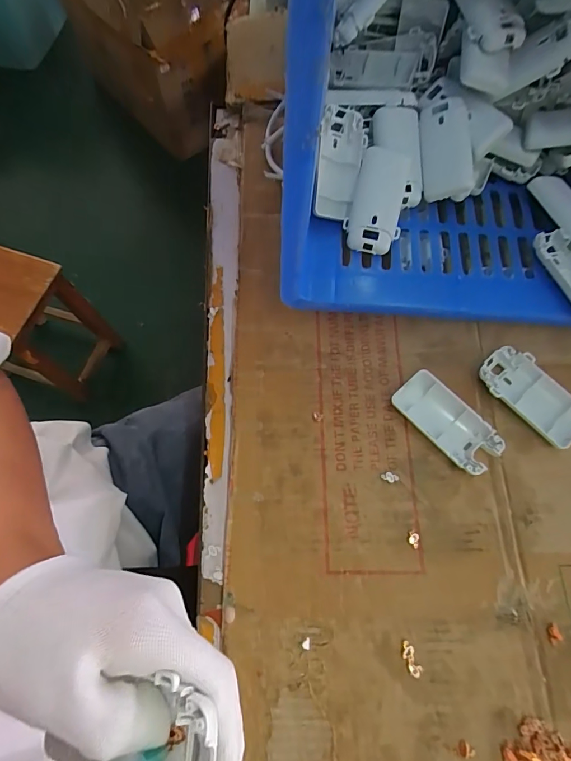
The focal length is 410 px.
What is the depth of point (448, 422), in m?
0.352
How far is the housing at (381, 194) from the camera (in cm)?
38.6
